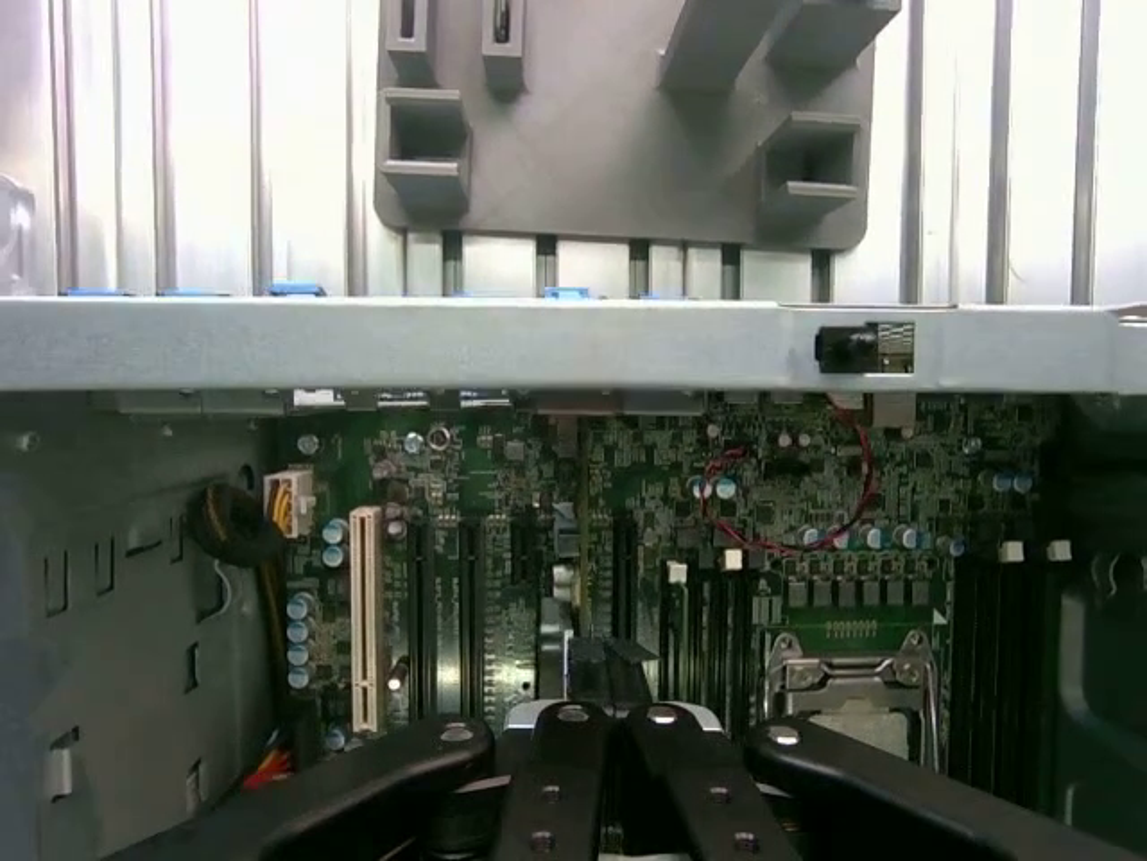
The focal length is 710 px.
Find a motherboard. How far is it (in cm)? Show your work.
Location: (766, 546)
Opposite edges: (286, 569), (951, 581)
Size in pixels = √((951 - 286)² + (581 - 569)²) = 665 px
Actual size ≈ 27.2 cm
Distance from the camera = focal length · actual size / size in pixels = 710 · 27.2 / 665 = 29.0 cm
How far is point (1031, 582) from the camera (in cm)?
29.2
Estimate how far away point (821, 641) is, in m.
0.29
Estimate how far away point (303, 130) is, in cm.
29.6
